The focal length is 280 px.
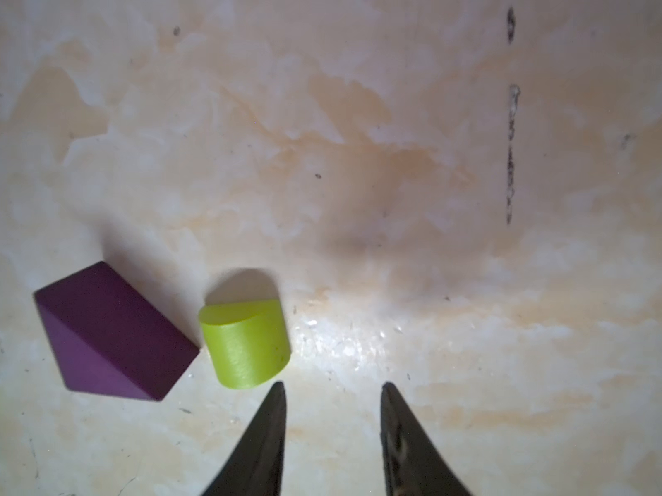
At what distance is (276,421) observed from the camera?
0.082 metres

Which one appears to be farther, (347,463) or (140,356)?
(347,463)

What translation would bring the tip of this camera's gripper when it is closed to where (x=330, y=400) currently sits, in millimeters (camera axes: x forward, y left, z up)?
(37, -1, -17)

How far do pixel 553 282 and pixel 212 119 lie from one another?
13.8cm

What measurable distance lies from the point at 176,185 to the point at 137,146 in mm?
19

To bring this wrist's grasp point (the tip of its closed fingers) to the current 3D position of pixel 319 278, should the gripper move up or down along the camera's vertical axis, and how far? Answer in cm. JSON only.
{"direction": "up", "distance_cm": 3.8}

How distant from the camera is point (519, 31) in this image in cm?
8.4

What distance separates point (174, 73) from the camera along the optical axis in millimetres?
97

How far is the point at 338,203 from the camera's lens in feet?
0.343

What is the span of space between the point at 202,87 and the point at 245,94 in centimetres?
1.6

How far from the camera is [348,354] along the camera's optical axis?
0.124 m

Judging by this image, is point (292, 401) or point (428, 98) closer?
point (428, 98)

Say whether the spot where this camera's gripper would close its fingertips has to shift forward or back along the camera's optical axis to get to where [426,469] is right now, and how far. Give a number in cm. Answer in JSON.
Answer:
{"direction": "back", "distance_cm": 3.2}

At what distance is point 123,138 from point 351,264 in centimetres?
10.0

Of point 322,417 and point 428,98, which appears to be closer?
point 428,98

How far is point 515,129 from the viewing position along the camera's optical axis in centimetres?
9.1

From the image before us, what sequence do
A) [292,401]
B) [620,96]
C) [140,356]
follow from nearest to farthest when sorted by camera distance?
[620,96]
[140,356]
[292,401]

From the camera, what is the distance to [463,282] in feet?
0.356

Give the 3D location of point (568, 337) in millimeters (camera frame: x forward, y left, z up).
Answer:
(111, -93, -33)

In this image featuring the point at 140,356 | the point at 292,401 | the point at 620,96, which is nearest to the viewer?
the point at 620,96

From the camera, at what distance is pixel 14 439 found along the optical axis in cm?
16.7

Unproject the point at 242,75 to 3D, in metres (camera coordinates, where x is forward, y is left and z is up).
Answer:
(0.095, 0.031, 0.055)

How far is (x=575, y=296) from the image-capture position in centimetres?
10.6

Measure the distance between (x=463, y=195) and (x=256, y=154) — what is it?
0.076 metres

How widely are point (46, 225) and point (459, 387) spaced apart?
7.60 inches

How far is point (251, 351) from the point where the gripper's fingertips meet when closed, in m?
0.035

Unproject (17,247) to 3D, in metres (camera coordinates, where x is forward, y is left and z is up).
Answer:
(0.125, 0.144, 0.000)
